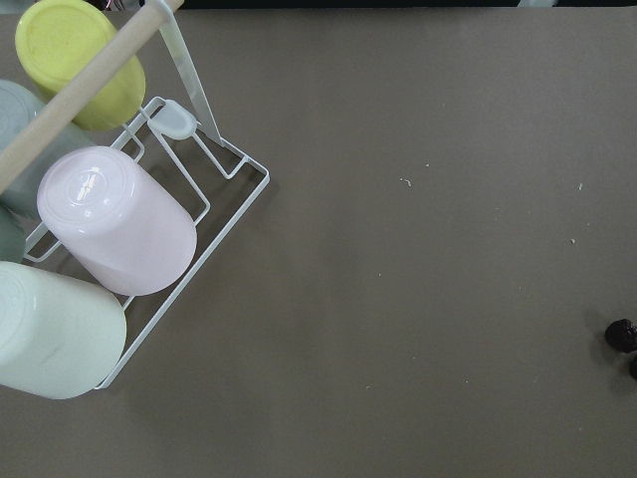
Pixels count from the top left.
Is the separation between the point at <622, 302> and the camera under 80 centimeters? Yep
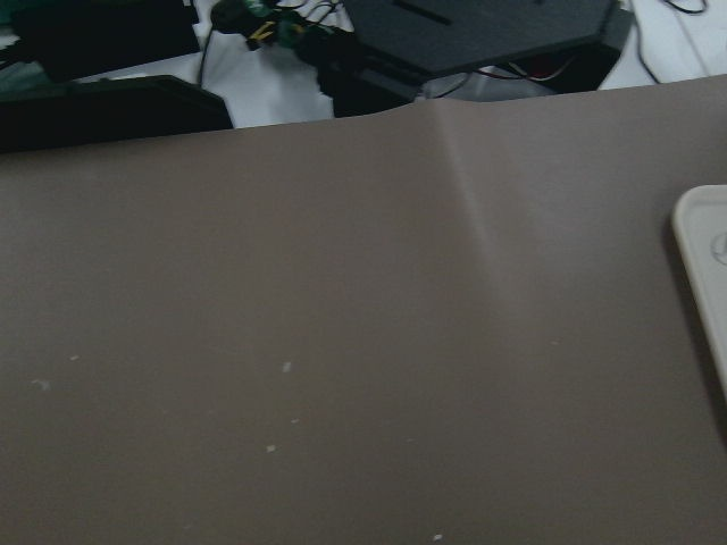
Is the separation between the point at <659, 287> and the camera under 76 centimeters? Yep
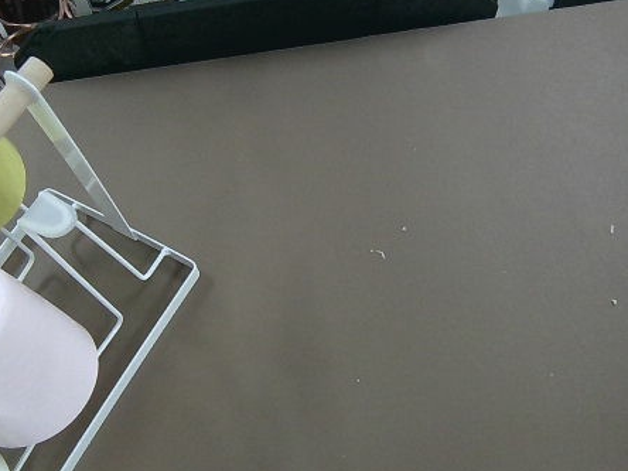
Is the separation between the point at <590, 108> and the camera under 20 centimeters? Nope
